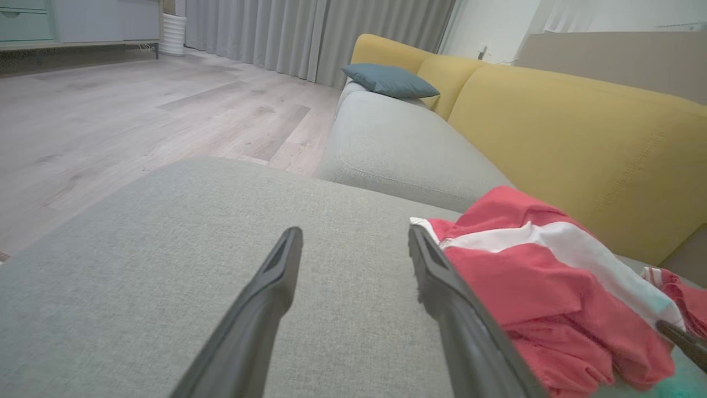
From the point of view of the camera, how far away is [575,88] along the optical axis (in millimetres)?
744

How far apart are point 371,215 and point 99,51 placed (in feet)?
10.119

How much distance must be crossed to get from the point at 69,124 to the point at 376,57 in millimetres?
2365

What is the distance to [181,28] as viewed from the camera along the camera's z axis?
2.577m

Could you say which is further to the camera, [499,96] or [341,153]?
[499,96]

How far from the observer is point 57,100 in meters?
1.222

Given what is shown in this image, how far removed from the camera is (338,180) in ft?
2.026

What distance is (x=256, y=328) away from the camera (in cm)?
6.8

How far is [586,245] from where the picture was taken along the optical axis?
19.1cm

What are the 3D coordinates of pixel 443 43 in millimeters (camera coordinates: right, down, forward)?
(1023, -1902, 3032)

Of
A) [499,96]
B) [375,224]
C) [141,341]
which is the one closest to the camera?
[141,341]

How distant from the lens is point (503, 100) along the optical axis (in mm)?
1047

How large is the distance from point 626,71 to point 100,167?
186.2cm

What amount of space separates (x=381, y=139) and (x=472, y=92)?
2.865ft

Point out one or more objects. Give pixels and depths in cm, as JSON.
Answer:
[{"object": "garment", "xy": [531, 271], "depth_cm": 18.7}, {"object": "yellow backrest", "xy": [580, 143], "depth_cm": 65.4}]

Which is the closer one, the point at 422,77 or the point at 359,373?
the point at 359,373

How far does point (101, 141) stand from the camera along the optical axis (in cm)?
102.9

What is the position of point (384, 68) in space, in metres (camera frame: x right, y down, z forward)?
(0.196, -0.908, 1.710)
